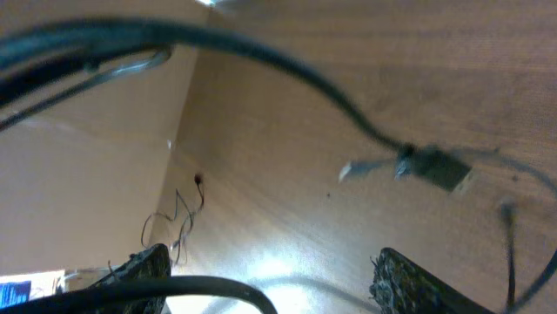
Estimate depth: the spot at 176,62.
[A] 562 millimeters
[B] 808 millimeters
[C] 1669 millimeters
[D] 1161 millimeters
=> B
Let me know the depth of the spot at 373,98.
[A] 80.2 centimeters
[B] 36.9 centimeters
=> B
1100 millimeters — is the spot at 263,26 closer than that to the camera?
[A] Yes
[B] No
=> A
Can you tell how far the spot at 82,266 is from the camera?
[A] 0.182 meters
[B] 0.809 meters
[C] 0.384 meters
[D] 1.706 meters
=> B
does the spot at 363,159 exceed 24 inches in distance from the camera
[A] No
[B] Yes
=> A
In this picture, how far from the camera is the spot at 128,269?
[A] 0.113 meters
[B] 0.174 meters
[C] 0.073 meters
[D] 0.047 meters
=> C
